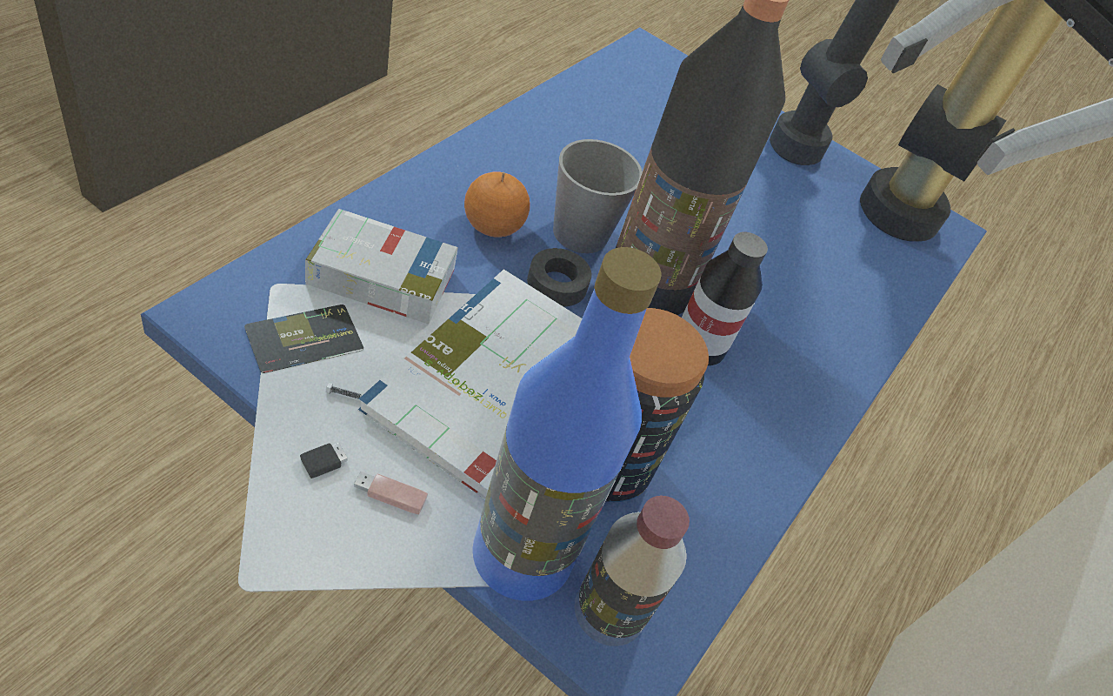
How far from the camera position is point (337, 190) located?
6.518 feet

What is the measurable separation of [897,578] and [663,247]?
3.673ft

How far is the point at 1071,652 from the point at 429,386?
0.679m

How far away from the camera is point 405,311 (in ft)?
2.576

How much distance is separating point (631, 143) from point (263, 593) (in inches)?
34.81

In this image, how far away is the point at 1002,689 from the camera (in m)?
0.976

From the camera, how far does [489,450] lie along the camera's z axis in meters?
0.702

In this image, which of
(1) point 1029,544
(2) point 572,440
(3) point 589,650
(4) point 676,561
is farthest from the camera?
(1) point 1029,544

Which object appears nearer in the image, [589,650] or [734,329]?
[589,650]

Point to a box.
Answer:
(381, 265)

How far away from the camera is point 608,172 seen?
0.891 m

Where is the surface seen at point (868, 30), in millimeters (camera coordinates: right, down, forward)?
(331, -337, 955)

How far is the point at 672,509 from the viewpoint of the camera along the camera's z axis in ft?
1.829

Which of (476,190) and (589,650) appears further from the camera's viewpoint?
(476,190)

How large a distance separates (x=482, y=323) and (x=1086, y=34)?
0.483 m

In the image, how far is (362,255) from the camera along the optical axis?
2.573 feet

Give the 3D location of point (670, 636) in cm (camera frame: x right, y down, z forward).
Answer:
(8.3, 20.9, 65.2)

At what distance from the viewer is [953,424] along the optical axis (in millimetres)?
1920
